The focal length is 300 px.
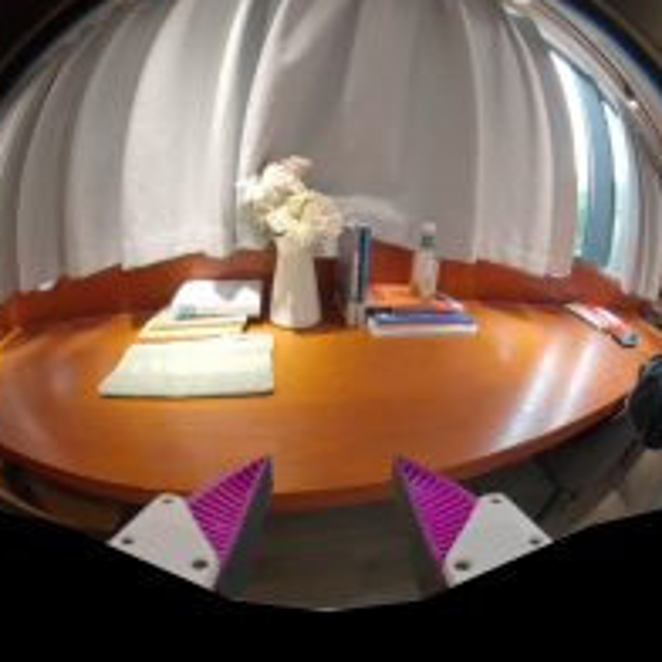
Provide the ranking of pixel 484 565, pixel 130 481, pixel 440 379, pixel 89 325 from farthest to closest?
1. pixel 89 325
2. pixel 440 379
3. pixel 130 481
4. pixel 484 565

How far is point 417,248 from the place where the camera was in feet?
2.625

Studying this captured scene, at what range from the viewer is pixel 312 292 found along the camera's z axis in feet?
2.287

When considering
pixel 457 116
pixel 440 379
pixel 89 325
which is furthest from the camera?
pixel 89 325

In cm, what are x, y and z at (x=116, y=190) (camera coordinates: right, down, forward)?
(-59.7, -40.2, 58.5)

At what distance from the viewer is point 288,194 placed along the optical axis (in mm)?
572

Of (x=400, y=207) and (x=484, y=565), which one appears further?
(x=400, y=207)

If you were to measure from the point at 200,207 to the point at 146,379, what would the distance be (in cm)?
46.6

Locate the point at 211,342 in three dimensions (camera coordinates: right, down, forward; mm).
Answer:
(-259, 24, 604)

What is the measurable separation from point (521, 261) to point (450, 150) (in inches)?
15.93

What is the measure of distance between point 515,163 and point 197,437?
1.070 meters

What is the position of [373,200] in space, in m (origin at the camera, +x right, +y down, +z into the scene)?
(0.119, -0.367, 0.772)

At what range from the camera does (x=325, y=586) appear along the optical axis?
2.337 feet

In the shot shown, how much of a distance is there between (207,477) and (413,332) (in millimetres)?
548

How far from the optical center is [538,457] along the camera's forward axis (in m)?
0.731

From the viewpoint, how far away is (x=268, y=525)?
93.4 cm

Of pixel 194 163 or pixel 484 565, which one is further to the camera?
pixel 194 163

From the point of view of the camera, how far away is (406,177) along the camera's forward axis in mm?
741

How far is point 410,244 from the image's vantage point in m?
0.803

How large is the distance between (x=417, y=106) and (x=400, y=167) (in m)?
0.209

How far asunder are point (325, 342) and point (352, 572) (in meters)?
0.822

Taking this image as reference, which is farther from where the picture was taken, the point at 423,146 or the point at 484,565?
the point at 423,146

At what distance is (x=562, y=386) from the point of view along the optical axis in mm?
495
